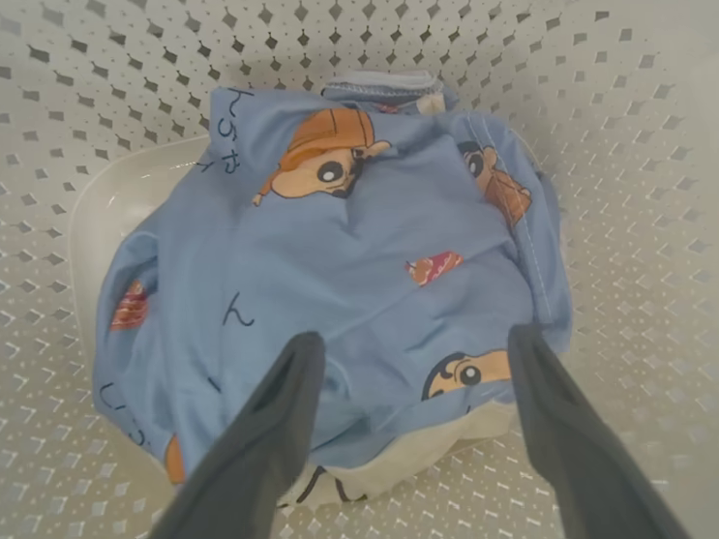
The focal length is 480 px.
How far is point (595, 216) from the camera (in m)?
0.22
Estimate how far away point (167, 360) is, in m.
0.15
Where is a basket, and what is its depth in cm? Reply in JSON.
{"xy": [6, 210], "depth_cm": 15.8}
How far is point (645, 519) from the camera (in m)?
0.06
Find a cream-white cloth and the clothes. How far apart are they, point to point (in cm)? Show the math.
Cream-white cloth: pixel (412, 461), depth ≈ 19.4 cm
Clothes: pixel (354, 278), depth ≈ 14.4 cm
Difference across the image ≈ 7.8 cm
Depth difference = 19.4 - 14.4 = 5.0 cm
Distance = √(difference across the image² + depth difference²) = √(7.8² + 5.0²) = 9.3 cm
